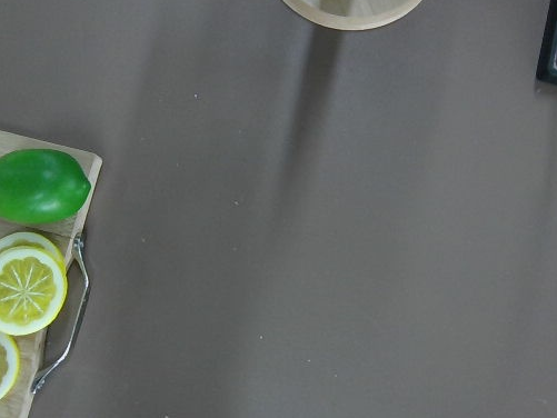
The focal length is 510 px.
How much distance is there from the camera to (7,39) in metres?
0.402

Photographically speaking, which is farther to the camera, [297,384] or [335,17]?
[335,17]

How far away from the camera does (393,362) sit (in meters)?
0.381

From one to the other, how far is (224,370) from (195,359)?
0.023m

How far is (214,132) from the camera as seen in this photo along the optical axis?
398 mm

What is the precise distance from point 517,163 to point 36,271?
36.5 centimetres

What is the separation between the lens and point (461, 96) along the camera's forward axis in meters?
0.409

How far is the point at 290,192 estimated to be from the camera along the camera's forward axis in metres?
0.394

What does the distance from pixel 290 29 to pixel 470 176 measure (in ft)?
0.601

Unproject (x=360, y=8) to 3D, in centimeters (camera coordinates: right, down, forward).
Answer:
(6.5, -15.8, 40.3)

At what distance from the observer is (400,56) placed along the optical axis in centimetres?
41.1

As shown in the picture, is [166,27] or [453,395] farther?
[166,27]

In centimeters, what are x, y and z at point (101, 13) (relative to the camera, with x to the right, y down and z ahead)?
(-14.2, -15.7, 40.7)

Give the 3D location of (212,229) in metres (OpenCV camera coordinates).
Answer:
(-0.050, 0.016, 0.389)

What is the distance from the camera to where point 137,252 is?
15.15 inches

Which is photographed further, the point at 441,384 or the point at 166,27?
the point at 166,27

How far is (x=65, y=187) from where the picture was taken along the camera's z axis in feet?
1.098

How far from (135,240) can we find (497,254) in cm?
27.4

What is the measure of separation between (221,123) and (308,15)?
0.112 m

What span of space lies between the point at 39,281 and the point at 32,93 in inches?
5.93

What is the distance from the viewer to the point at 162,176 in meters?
0.392
